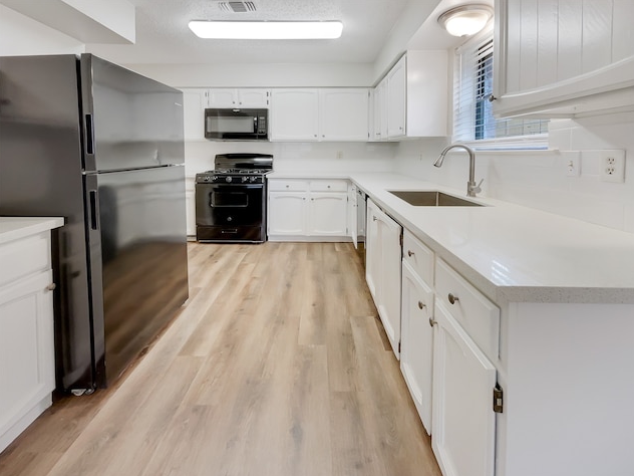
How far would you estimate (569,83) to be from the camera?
3.92 ft

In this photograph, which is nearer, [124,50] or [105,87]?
[105,87]

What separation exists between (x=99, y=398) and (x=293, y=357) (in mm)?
947

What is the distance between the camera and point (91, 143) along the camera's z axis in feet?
6.47

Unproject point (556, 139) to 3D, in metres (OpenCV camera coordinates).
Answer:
(0.97, -0.40, 1.93)

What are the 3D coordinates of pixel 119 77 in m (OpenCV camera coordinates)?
(-0.91, -0.74, 2.20)

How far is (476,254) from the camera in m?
1.21

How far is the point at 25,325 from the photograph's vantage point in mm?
1808

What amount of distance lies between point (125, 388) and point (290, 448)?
91cm

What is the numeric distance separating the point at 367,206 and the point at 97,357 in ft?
7.02

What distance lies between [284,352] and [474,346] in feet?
5.31

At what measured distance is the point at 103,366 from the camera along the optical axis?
2132 millimetres

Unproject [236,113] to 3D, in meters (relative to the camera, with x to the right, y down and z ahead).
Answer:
(-0.99, -1.52, 5.86)

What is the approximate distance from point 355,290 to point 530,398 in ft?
9.39

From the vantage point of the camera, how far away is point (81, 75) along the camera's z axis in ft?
6.35

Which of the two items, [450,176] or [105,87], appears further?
[450,176]

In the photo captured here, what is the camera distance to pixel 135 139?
240 cm

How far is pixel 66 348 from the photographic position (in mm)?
2064

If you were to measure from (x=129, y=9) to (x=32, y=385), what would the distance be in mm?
3000

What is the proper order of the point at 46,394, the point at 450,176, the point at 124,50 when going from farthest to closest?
the point at 124,50 > the point at 450,176 > the point at 46,394

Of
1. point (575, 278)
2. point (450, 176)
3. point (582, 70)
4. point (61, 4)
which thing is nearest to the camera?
point (575, 278)

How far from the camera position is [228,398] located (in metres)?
2.11

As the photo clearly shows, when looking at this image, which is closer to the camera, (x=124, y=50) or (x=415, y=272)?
(x=415, y=272)
